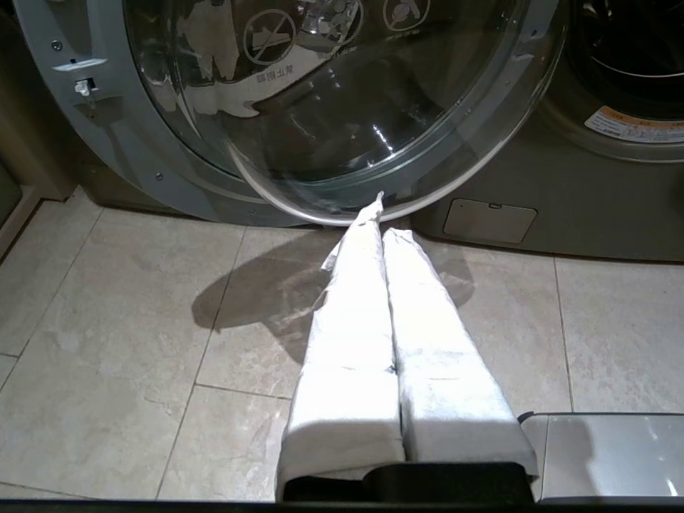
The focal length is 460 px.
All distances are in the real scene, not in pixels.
Going straight from the point at column 548, row 415 to the point at column 50, row 197 covers 110.0 cm.
The distance between the lens and the point at column 523, row 171 is 83.6 cm.
Along the camera's viewing axis, the point at column 204, row 270 is 99.8 cm out.
